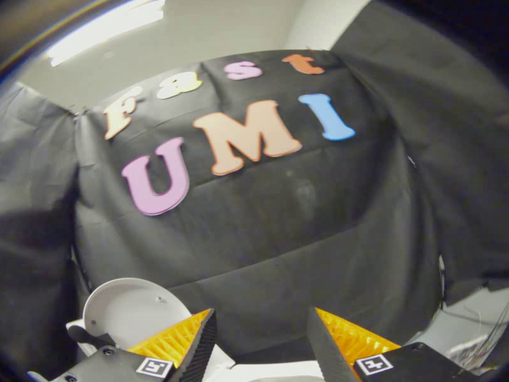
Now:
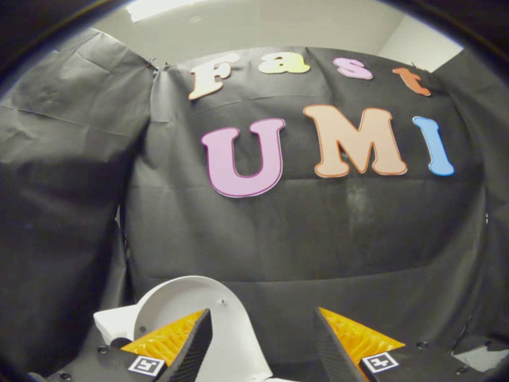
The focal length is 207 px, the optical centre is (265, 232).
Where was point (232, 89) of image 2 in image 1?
[137, 122]
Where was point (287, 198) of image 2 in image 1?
[199, 202]
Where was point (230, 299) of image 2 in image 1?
[167, 296]
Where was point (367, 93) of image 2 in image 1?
[255, 89]
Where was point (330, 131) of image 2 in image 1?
[219, 134]
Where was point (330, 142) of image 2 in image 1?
[221, 144]
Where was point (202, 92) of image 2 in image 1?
[115, 130]
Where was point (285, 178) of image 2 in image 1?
[193, 185]
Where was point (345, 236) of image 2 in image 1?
[259, 220]
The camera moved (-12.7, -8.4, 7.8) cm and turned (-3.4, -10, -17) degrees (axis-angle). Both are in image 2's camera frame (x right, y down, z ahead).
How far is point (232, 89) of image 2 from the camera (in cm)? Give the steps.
In image 1: (137, 122)
Lens distortion: too large to triangulate
Estimated depth ≈ 63.1 cm
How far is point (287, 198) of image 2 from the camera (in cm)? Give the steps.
In image 1: (199, 202)
Lens distortion: too large to triangulate
Estimated depth ≈ 62.5 cm
